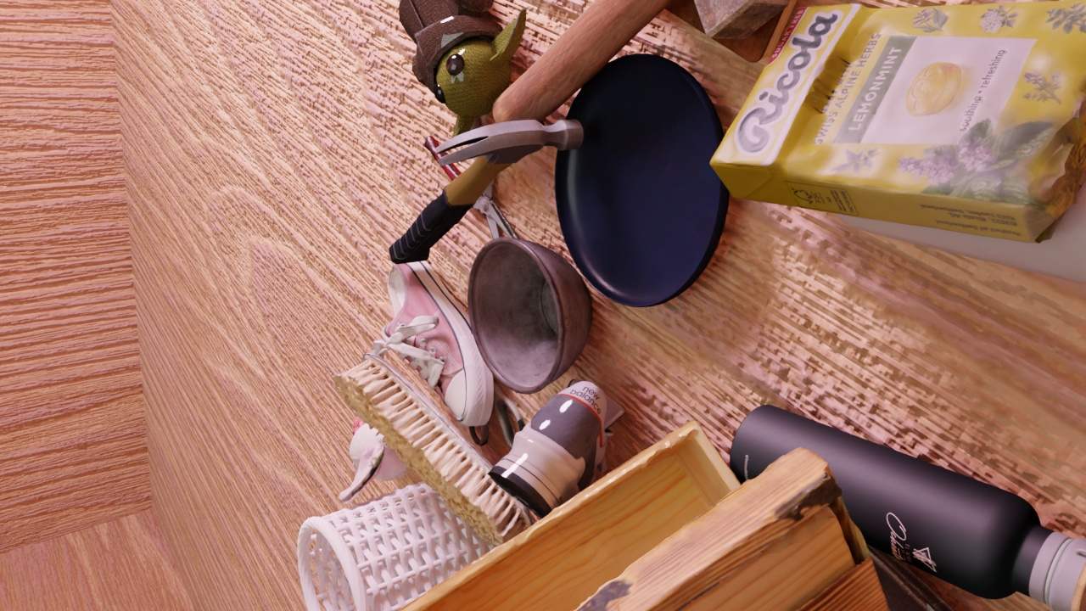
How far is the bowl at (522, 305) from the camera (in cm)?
72.8
